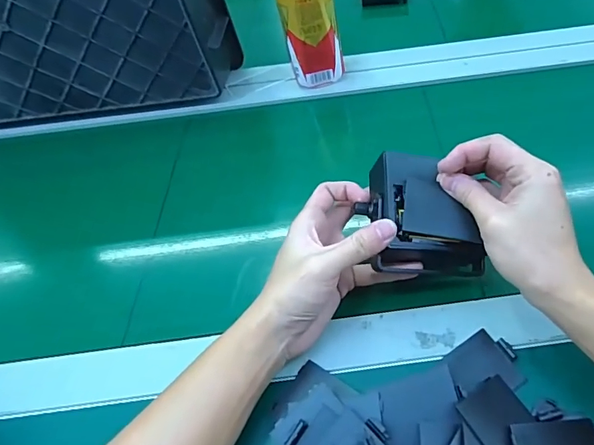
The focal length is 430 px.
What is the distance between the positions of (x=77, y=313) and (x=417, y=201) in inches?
34.82

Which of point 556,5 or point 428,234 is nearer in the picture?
point 428,234

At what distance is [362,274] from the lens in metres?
0.347

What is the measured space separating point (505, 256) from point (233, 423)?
0.657 ft

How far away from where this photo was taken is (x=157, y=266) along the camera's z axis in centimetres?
105.1

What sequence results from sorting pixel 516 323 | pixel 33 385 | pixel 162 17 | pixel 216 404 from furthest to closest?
pixel 162 17 → pixel 33 385 → pixel 516 323 → pixel 216 404

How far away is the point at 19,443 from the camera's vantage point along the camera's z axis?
0.352 m

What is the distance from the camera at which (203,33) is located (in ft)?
1.661

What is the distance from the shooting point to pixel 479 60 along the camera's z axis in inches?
20.51

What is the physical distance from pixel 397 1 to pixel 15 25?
513mm

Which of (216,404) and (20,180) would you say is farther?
(20,180)

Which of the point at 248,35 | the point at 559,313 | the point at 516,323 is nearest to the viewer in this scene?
the point at 559,313

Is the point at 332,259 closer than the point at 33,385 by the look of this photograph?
Yes

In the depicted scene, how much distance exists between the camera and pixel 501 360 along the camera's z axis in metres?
0.302

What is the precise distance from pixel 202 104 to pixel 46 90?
17.5cm

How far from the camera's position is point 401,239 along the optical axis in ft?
1.046

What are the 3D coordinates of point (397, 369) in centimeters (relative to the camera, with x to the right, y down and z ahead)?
(7.7, 10.7, 32.6)

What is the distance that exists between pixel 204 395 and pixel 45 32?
0.430 meters

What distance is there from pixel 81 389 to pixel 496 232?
339 millimetres

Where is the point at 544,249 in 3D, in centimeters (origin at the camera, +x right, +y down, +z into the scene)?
(15.3, 1.7, 24.7)

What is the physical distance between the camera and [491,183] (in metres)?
0.319

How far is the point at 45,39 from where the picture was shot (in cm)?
51.0

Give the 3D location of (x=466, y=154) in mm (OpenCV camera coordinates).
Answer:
(121, -48, 287)
